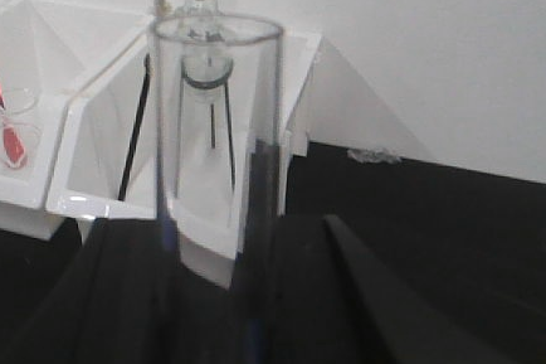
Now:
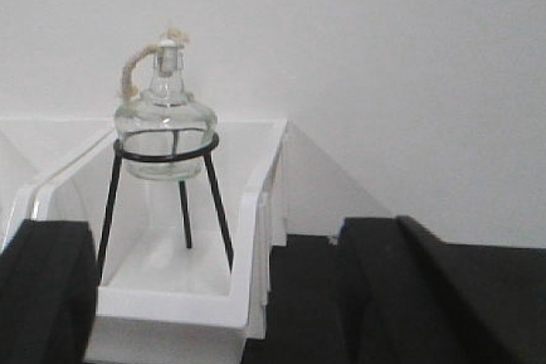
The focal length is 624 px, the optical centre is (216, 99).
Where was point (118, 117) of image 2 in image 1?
[152, 36]
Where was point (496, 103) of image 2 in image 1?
[542, 45]
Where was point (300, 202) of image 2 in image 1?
[325, 113]
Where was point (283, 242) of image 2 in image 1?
[304, 152]
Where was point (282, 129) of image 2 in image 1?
[316, 47]
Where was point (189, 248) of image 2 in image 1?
[213, 148]
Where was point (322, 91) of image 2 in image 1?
[363, 11]
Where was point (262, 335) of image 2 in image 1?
hidden
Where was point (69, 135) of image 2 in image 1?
[105, 25]
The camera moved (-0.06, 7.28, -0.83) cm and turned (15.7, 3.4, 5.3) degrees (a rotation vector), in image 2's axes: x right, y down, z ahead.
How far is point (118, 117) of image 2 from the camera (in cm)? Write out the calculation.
Same point in image 1: (152, 36)
Lens distortion: small
Corrected for the turn = (152, 36) rotated by (-15.7, -3.4, -5.3) degrees = (116, 216)
Disparity in y = 216 - 117 = 99 px
Pixels from centre = 216 - 99 = 117 px
Depth = (focal length * move down - pixels from centre * move ahead) / disparity = (624 * 7.28 - 117 * (-0.83)) / 99 = (4542.72 - (-97.11)) / 99 = 4639.83 / 99 = 46.9 cm
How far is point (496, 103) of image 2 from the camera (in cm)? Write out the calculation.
Same point in image 1: (542, 45)
Lens distortion: small
Corrected for the turn = (542, 45) rotated by (-15.7, -3.4, -5.3) degrees = (500, 188)
Disparity in y = 188 - 103 = 85 px
Pixels from centre = 188 - 99 = 89 px
Depth = (focal length * move down - pixels from centre * move ahead) / disparity = (624 * 7.28 - 89 * (-0.83)) / 85 = (4542.72 - (-73.87)) / 85 = 4616.59 / 85 = 54.3 cm
